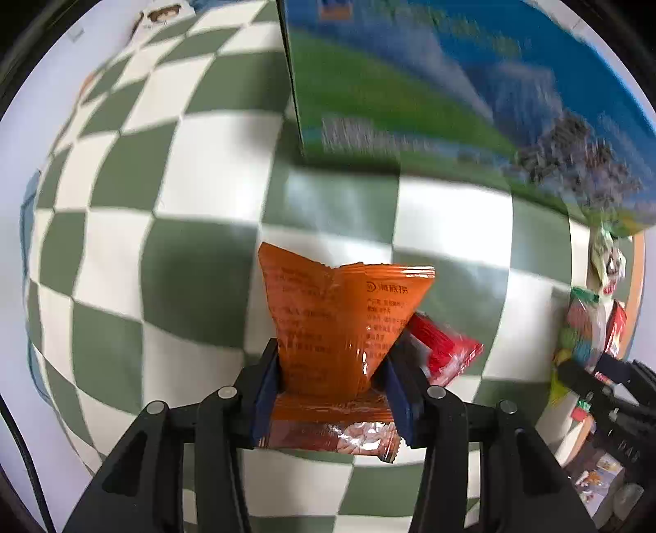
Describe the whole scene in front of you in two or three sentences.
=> A black gripper holds a shiny packet above a table covered with a checked cloth, with more small wrapped items lying close by. A large box with a colourful landscape picture stands at the top, and several small colourful wrappers lie on the right. Part of another black gripper is visible at the right edge.
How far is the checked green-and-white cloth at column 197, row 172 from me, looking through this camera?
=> roughly 142 mm
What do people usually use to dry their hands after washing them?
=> A towel
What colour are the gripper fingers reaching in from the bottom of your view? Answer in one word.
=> Black
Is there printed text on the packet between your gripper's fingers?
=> Yes, there is.
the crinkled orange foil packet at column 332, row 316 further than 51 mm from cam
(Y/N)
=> Y
